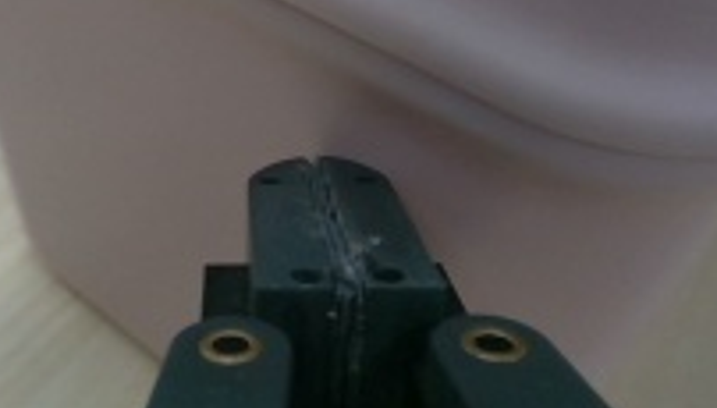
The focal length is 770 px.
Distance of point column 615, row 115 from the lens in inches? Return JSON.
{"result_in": 3.0}
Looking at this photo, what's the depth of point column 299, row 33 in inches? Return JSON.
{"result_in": 3.7}
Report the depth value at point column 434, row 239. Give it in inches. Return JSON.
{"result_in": 4.0}
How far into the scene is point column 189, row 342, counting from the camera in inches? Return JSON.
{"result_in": 2.8}
